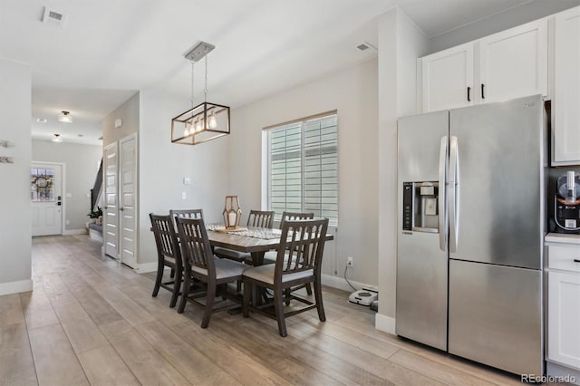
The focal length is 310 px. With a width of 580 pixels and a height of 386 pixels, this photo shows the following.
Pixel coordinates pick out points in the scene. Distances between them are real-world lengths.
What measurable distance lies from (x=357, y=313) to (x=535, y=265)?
5.16 feet

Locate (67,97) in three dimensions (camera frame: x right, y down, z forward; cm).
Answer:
(-352, -151, 493)

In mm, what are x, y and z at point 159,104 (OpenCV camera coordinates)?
(-2049, -1383, 4883)

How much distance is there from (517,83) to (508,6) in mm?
790

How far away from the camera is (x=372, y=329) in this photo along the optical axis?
2660 mm

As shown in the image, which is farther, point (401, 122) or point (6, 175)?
point (6, 175)

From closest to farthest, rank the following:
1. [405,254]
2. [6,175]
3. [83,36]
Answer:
[405,254], [83,36], [6,175]

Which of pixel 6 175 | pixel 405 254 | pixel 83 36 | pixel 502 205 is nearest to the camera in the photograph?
pixel 502 205

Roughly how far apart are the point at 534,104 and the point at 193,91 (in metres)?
4.20

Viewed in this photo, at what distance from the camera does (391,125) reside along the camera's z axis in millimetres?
2641

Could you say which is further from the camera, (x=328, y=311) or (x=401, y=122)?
(x=328, y=311)

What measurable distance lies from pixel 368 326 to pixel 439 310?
690mm

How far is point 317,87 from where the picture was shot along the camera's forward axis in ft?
13.7

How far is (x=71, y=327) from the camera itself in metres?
2.69

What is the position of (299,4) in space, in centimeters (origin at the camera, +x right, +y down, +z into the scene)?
(8, -154, 256)

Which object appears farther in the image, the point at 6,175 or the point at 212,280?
the point at 6,175

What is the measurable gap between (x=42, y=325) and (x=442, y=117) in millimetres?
3727

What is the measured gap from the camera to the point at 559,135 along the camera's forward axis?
2096 mm

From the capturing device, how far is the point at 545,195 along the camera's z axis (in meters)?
2.01

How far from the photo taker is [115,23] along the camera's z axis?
9.20ft

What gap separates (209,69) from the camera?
3881 millimetres

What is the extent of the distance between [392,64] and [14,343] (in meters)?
3.73

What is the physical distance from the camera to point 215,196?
5.61m
